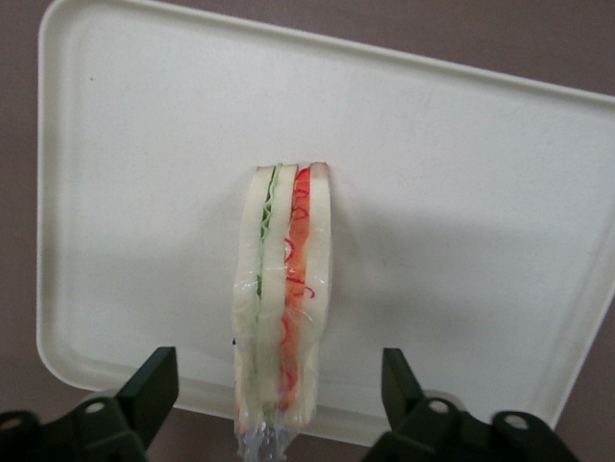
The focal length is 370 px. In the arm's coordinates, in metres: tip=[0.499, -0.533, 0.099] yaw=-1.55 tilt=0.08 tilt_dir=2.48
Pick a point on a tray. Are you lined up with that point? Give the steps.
Tray: at (473, 183)
Where the gripper would land: (284, 347)
Error right in the picture ≈ 0.110 m
Error up in the picture ≈ 0.067 m
Picture right, in the arm's axes = (cos(yaw), sin(yaw)) = (cos(-1.55), sin(-1.55)) = (0.021, -1.000)
Picture up, in the arm's axes = (-sin(yaw), cos(yaw)) = (1.000, 0.021)
Move = error right × picture right + error up × picture up = 0.110 × (0.021, -1.000) + 0.067 × (1.000, 0.021) = (0.069, -0.109) m
Target = tip + move = (0.499, -0.533) + (0.069, -0.109) = (0.568, -0.642) m
Length of the move = √(0.069² + (-0.109)²) = 0.129 m
Lined up (within 0.02 m)? 0.129 ≥ 0.02, so no
